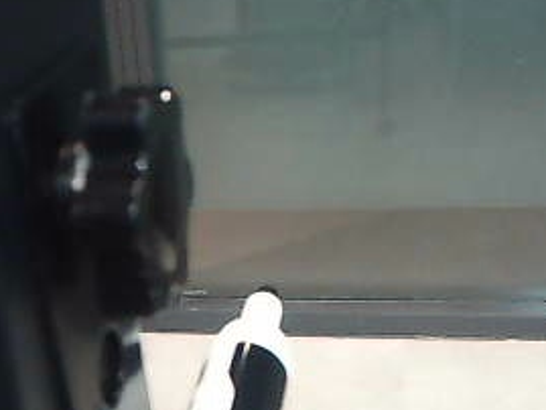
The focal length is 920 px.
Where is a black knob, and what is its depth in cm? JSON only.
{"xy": [126, 173], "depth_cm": 8.5}
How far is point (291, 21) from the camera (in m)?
1.751
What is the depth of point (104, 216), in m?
0.084
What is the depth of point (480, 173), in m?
1.837
